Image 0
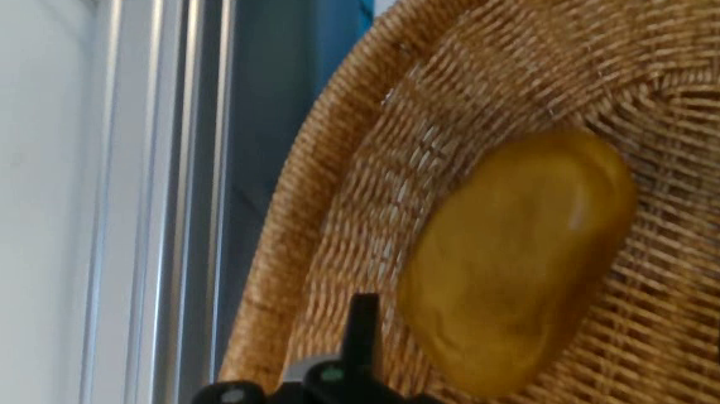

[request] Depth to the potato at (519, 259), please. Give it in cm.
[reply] Relative to the camera, the potato at (519, 259) sits at a depth of 22.6 centimeters.
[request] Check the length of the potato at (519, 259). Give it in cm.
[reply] The length of the potato at (519, 259) is about 8.7 centimeters.
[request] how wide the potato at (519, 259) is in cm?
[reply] From the image, the width of the potato at (519, 259) is estimated at 5.6 centimeters.
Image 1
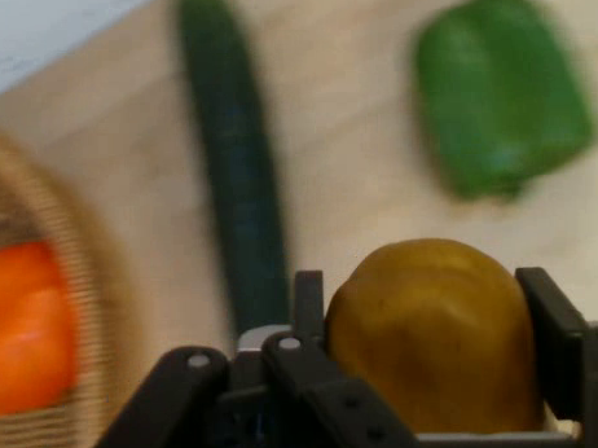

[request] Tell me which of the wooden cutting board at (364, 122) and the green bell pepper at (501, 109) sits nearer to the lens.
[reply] Comparing how far the wooden cutting board at (364, 122) and the green bell pepper at (501, 109) are from the camera, the nearer is the green bell pepper.
